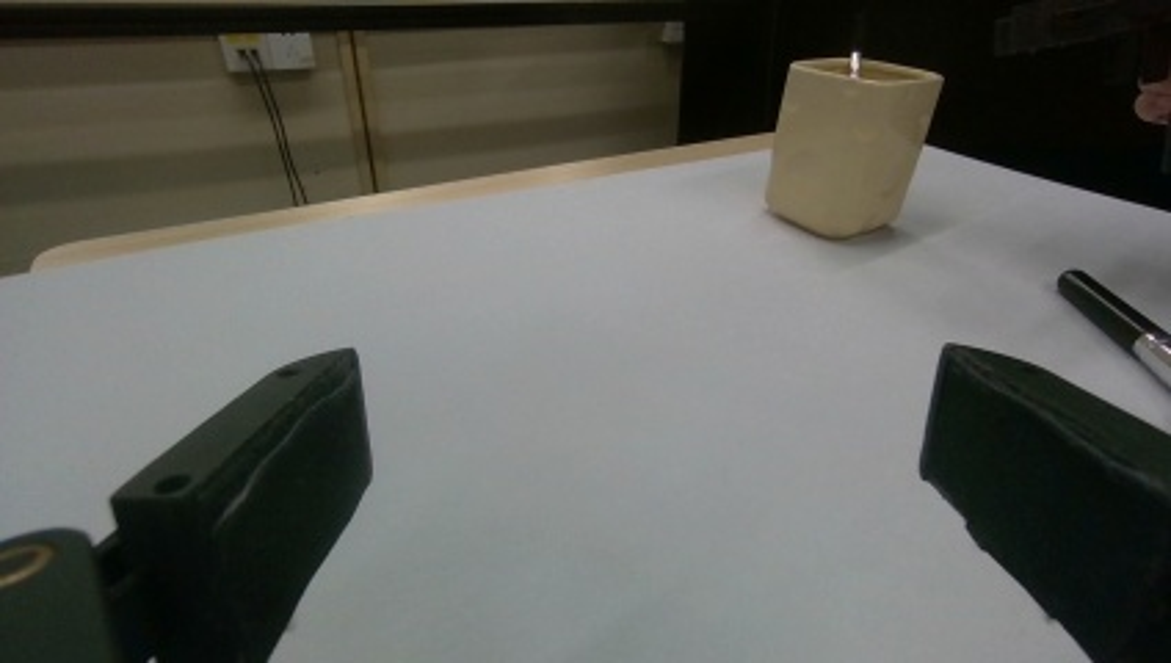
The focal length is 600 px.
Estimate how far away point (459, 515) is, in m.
0.22
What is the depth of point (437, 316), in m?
0.33
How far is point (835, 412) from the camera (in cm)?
27.1
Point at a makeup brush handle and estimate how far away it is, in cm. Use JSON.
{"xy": [1114, 313], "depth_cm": 33.2}
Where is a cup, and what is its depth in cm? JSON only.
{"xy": [852, 147], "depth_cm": 39.0}
